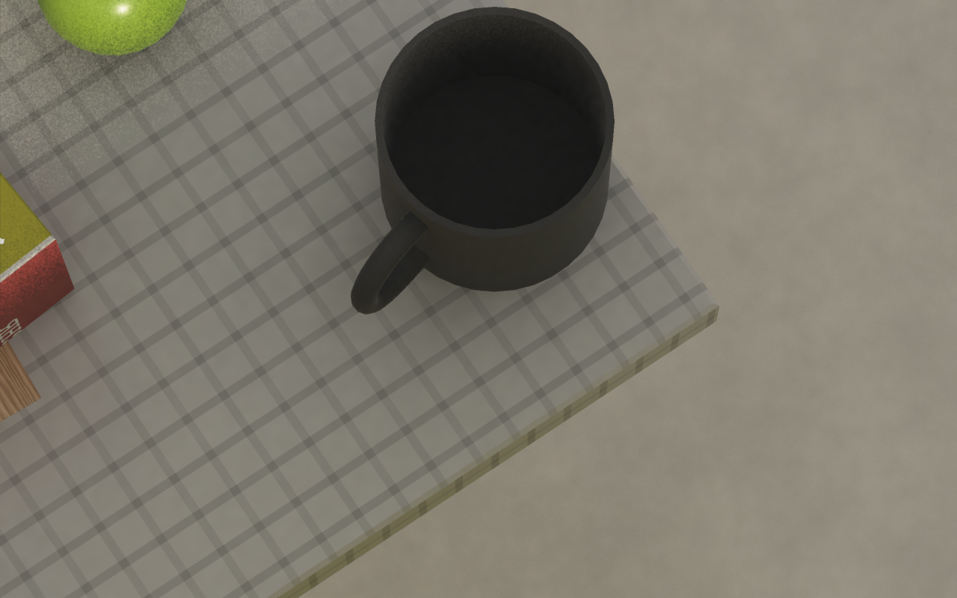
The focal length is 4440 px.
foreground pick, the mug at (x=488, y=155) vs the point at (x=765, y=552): The mug at (x=488, y=155).
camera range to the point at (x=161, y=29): 170cm.
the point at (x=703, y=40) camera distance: 249cm.
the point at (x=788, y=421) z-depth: 243cm.
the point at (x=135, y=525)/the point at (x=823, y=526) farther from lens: The point at (x=823, y=526).
